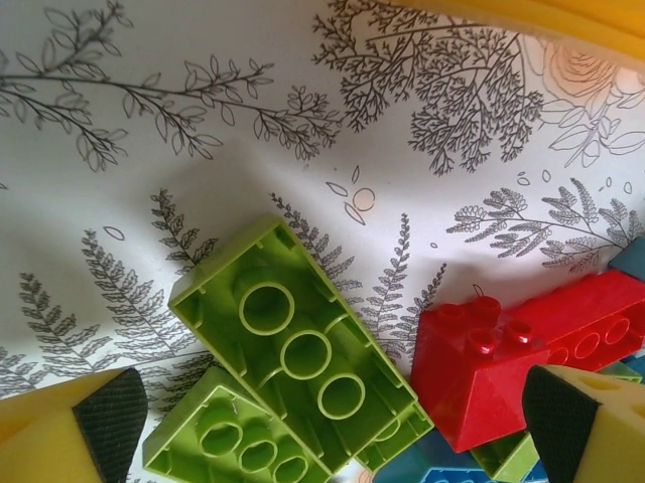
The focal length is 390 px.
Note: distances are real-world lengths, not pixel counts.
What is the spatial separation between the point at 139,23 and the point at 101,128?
24 mm

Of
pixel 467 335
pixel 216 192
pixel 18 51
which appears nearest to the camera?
pixel 18 51

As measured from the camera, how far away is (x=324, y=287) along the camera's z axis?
0.11 m

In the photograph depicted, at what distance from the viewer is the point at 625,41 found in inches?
3.45

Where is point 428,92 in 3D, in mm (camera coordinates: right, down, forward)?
(29, -43, 111)

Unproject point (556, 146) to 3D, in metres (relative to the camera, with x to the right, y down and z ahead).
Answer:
(0.081, -0.034, 0.136)

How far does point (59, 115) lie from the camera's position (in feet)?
0.27

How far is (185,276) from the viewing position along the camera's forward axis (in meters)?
0.10

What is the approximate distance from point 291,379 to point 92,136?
0.281 ft

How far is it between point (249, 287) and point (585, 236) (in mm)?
142

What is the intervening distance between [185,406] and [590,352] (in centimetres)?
15.5

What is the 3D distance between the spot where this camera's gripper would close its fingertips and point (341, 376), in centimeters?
2.5

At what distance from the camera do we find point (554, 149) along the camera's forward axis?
137 millimetres

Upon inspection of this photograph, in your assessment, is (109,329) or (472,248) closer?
(109,329)

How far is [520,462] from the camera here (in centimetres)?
15.6

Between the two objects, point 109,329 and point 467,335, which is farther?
point 467,335

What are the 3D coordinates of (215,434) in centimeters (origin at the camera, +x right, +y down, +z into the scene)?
(-3.4, 6.0, 12.1)

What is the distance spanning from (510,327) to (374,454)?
2.62 inches

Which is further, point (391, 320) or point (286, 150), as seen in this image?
point (391, 320)

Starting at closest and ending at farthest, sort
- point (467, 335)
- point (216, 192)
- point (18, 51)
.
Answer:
point (18, 51) < point (216, 192) < point (467, 335)

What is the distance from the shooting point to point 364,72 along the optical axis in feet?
0.34

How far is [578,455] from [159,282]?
0.10 meters

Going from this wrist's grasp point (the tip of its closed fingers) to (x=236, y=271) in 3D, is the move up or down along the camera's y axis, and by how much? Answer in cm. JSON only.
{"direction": "up", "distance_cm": 2.7}

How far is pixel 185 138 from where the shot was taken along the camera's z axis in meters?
0.09

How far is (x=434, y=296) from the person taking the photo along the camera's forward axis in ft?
0.48

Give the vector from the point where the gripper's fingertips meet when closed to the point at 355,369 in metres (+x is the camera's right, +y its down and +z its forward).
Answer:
(0.008, 0.009, 0.038)

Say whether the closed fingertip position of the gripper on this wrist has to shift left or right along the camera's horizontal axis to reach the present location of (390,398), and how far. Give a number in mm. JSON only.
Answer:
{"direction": "right", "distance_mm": 19}
